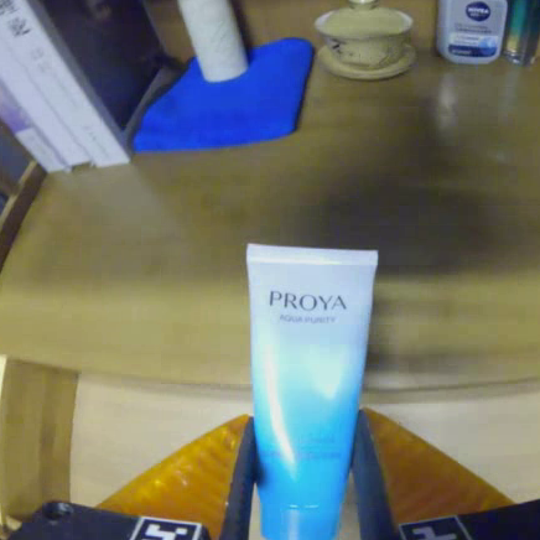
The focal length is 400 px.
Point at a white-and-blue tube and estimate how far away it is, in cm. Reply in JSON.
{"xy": [307, 390], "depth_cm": 11.6}
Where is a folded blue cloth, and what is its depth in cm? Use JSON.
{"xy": [232, 105], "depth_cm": 29.6}
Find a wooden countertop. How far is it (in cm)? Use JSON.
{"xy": [498, 217], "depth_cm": 22.6}
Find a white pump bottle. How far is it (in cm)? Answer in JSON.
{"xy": [209, 14], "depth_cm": 26.5}
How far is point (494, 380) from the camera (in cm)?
17.8
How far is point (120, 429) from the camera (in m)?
0.290
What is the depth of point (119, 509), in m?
0.069
